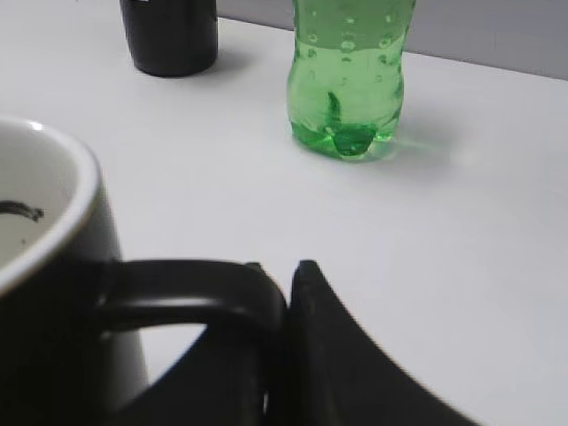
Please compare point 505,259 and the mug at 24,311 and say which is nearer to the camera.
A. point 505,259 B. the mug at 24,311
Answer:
B
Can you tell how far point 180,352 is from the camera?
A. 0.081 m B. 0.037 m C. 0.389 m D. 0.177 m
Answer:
D
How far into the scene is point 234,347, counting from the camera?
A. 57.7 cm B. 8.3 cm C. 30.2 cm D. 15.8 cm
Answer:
B
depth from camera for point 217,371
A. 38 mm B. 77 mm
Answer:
B
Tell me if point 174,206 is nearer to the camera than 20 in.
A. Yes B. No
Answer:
A
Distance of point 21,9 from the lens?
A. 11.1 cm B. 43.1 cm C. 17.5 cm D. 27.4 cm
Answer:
B
